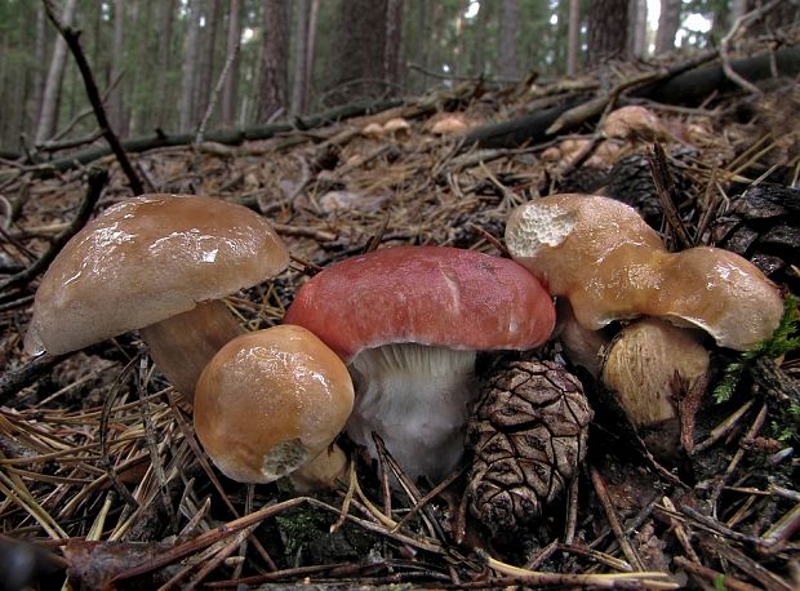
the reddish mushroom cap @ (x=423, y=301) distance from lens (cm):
16.7
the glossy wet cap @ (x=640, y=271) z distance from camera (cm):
17.7
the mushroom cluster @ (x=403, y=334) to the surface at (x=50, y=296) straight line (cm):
8.1
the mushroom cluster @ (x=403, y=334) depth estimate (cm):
16.7
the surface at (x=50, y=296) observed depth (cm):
15.7
